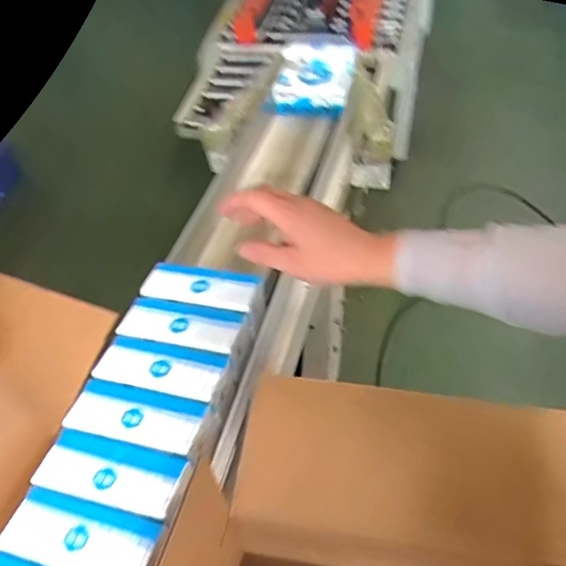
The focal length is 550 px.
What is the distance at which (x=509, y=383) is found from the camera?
168.9cm

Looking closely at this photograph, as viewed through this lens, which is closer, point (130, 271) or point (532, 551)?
point (532, 551)

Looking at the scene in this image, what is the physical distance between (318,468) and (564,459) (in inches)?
9.67

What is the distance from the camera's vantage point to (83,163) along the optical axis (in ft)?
6.677

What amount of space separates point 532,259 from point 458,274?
0.059 m

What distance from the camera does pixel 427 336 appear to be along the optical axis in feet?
5.305

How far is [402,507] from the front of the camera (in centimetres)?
52.6

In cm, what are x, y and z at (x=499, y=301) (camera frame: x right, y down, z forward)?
(17.5, 1.5, 44.2)

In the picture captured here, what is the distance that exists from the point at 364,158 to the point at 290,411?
532mm

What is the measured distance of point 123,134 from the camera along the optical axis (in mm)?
1955

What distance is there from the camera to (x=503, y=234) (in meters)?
0.429

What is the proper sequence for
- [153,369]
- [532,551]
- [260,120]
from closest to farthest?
[532,551], [153,369], [260,120]

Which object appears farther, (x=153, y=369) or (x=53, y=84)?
(x=53, y=84)

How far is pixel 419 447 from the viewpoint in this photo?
56.0 centimetres

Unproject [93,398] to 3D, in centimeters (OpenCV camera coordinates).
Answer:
(-19.7, 12.0, 57.1)

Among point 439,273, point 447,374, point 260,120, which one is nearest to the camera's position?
point 439,273

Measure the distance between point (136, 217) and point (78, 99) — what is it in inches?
18.77

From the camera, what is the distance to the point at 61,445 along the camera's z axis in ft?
1.763

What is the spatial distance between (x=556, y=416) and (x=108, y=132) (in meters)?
1.799

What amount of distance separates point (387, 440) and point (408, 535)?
0.090 metres

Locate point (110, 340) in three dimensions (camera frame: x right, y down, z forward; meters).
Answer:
(-0.194, 0.065, 0.618)

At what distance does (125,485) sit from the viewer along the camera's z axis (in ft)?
1.667
